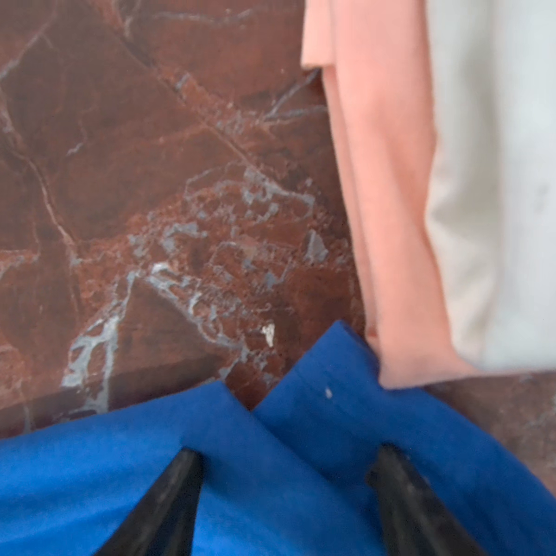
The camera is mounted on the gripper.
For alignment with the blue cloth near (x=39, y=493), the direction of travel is left.
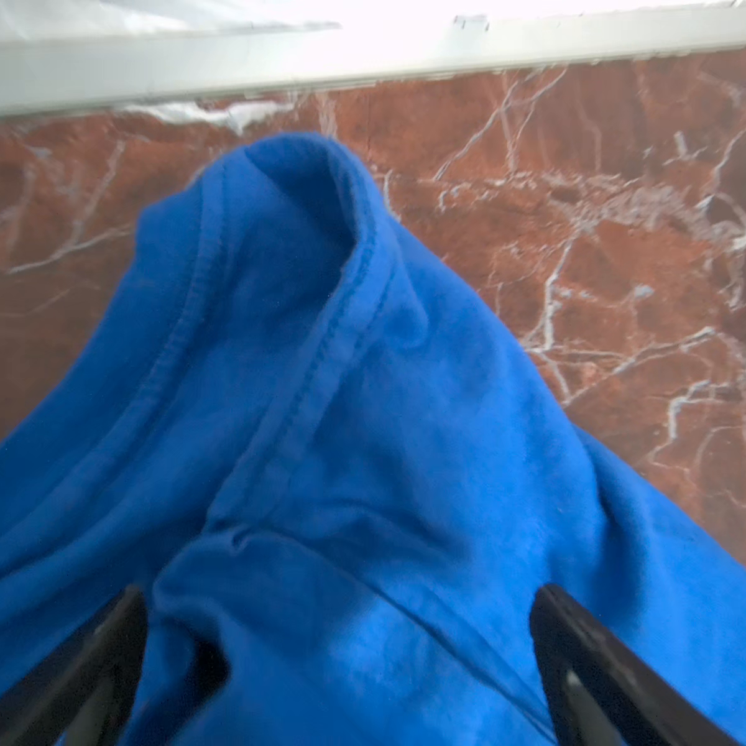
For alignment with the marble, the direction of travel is right.
